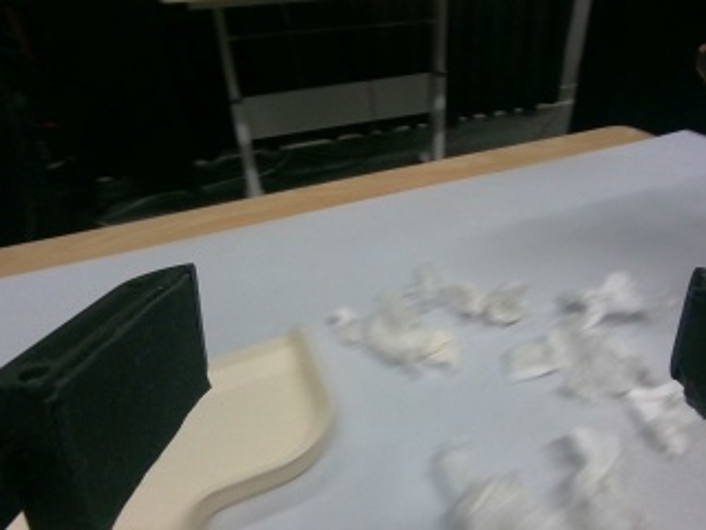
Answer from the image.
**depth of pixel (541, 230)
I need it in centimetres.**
40.0 centimetres

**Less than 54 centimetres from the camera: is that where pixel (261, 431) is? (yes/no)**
yes

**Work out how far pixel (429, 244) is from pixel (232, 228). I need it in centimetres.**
20.2 centimetres

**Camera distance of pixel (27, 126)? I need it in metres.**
1.265 metres

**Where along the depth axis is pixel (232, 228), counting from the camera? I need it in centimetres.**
48.4 centimetres

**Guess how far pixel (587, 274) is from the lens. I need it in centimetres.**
34.5 centimetres

